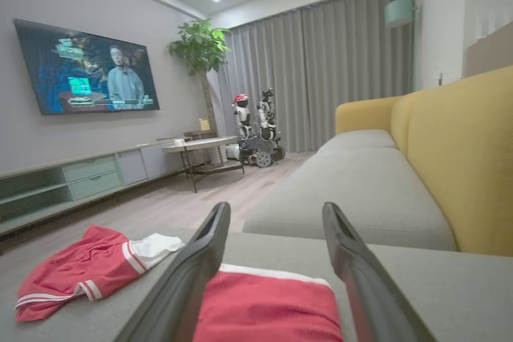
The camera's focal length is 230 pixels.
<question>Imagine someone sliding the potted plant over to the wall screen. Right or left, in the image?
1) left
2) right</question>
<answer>1)</answer>
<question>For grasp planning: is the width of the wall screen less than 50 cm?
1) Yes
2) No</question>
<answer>2)</answer>
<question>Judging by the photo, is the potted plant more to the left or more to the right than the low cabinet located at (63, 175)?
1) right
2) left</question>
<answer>1)</answer>
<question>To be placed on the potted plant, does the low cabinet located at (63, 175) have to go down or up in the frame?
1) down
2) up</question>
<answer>2)</answer>
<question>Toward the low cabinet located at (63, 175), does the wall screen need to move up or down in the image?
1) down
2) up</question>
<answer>1)</answer>
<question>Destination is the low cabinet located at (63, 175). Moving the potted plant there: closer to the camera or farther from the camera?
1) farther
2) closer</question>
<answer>2)</answer>
